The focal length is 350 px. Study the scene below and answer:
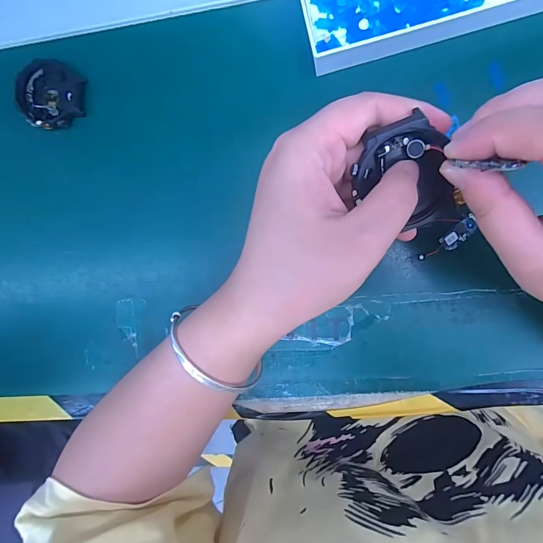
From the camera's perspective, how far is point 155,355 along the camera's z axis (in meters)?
0.217

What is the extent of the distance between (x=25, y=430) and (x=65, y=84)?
49.7 centimetres

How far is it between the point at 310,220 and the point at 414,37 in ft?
0.589

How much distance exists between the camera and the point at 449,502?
0.221 meters

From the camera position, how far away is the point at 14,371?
1.040 ft

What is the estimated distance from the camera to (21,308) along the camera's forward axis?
0.991 feet

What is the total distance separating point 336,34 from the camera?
0.248m

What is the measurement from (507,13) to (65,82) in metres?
0.317

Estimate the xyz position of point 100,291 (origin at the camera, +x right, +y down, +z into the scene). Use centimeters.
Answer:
(-13.5, 1.6, 28.7)

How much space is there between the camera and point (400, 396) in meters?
0.248

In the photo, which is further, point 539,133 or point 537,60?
point 537,60

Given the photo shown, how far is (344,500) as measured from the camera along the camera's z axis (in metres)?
0.217

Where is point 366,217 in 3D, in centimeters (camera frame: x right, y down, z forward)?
(4.0, -2.2, 14.5)

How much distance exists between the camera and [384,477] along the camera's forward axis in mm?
252

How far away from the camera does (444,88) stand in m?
0.242

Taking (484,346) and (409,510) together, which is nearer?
(409,510)

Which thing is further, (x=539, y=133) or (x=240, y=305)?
(x=240, y=305)

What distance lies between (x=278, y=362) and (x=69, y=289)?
0.179 m

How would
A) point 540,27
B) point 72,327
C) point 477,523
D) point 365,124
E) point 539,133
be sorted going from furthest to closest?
1. point 72,327
2. point 540,27
3. point 477,523
4. point 365,124
5. point 539,133

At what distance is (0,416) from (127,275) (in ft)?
0.568

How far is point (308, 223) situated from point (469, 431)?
0.756 feet

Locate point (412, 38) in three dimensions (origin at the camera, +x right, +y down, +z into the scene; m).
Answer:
(0.095, -0.155, 0.236)

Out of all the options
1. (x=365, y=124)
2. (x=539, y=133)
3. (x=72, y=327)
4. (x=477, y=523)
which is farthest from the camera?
(x=72, y=327)
